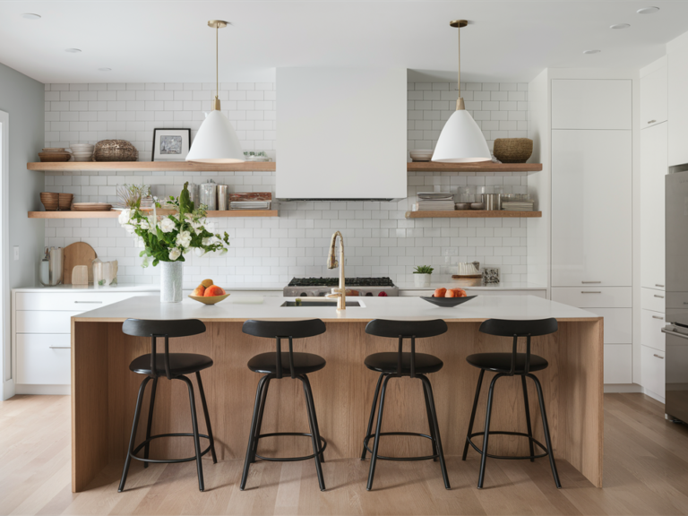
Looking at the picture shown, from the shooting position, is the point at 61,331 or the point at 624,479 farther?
the point at 61,331

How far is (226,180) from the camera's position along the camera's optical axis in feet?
17.5

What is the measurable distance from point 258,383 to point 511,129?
11.7 ft

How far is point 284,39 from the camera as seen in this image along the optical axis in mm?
4138

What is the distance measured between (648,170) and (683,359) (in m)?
1.68

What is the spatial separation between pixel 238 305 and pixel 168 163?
7.31 ft

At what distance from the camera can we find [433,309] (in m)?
3.15

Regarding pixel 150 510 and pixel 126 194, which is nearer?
pixel 150 510

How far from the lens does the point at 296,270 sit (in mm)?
5396

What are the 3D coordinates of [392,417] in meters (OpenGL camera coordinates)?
(0.28, -0.92, -3.31)

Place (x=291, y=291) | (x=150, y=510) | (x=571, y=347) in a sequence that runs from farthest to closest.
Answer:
1. (x=291, y=291)
2. (x=571, y=347)
3. (x=150, y=510)

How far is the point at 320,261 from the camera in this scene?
17.7ft

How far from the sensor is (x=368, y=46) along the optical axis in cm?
428

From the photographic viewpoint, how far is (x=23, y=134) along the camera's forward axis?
498cm

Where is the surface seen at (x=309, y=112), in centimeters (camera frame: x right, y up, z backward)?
(-29, 123, -483)

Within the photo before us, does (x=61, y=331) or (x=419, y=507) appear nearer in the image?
(x=419, y=507)

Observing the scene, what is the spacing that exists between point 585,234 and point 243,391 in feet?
10.4

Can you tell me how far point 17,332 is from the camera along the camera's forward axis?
4774mm

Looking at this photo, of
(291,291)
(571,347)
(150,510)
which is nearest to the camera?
(150,510)

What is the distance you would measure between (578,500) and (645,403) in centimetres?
211

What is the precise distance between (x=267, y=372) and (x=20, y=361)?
304cm

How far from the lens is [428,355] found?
3.07 meters

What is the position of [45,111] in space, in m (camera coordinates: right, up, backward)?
(-2.78, 1.36, -5.34)
